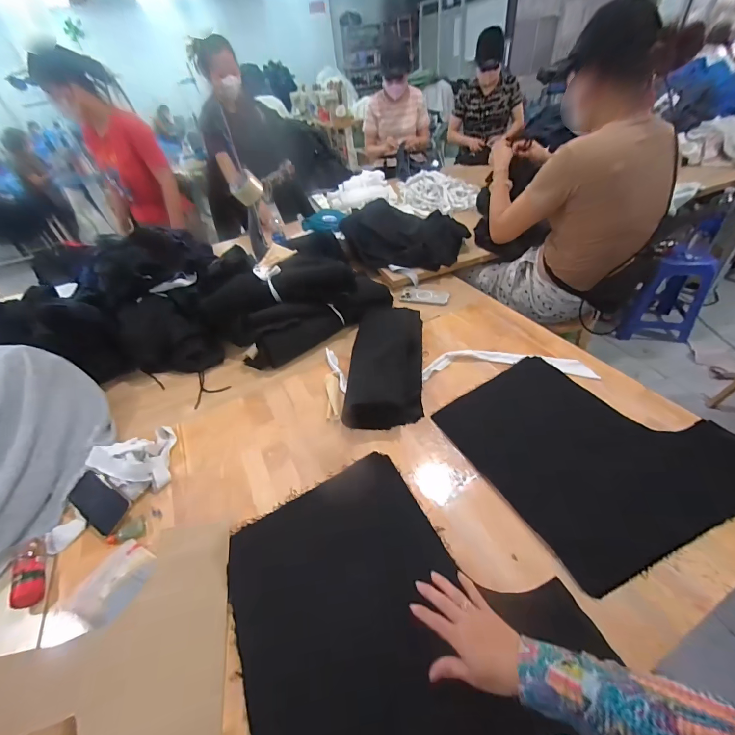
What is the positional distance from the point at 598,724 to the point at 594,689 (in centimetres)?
2.9

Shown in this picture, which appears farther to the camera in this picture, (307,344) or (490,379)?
(307,344)

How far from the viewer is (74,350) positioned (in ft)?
2.99

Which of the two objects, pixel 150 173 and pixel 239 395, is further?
pixel 150 173

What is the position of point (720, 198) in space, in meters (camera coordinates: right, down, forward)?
(1.587, -0.761, 1.529)

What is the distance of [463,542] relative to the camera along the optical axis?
22.16 inches

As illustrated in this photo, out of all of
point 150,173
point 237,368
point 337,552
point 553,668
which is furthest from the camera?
point 150,173

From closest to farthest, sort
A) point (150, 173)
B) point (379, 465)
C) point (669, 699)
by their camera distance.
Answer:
point (669, 699)
point (379, 465)
point (150, 173)

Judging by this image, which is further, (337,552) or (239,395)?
(239,395)

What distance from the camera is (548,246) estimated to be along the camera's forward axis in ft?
3.46

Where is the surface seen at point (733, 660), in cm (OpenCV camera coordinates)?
(100.2, 80.2, 92.9)

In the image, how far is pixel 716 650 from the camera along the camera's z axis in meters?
0.95

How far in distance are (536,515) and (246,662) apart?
55.1 cm

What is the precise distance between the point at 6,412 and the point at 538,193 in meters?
1.34

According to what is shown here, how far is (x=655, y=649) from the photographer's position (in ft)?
1.43

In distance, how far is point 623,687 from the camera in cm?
33.6

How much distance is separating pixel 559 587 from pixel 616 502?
178 millimetres

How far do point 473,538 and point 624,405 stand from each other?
0.47 metres

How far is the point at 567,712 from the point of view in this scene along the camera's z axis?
0.35 m

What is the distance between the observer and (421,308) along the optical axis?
3.564ft

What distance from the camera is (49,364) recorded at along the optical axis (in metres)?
0.80

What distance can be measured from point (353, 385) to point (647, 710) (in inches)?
24.20

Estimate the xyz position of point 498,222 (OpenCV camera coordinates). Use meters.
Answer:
(0.397, -0.440, 1.026)
